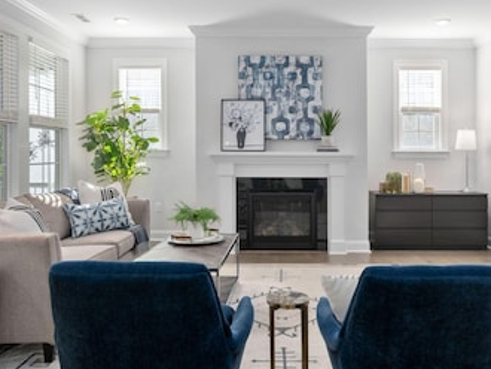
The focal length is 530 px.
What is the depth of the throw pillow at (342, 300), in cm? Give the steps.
Edges: (340, 274), (340, 321)
Real size ≈ 25.1 cm
Size in pixels = 321 - 274 = 47 px
Distance from the camera = focal length · real size / size in pixels = 530 · 25.1 / 47 = 283.0 cm
